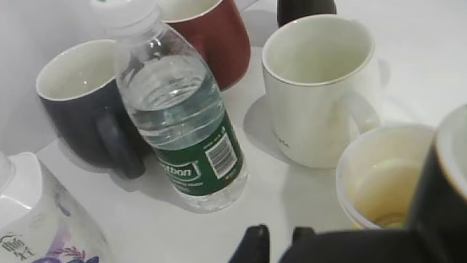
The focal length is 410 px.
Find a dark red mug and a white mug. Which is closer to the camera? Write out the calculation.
Dark red mug: at (206, 24), depth ~ 36.3 cm
White mug: at (316, 92), depth ~ 27.1 cm
Compare the depths: 27.1 < 36.3
Answer: white mug
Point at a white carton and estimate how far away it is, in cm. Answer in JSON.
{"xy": [38, 236], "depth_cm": 24.5}
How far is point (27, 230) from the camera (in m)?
0.239
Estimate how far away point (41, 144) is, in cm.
41.2
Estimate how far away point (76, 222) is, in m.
0.269
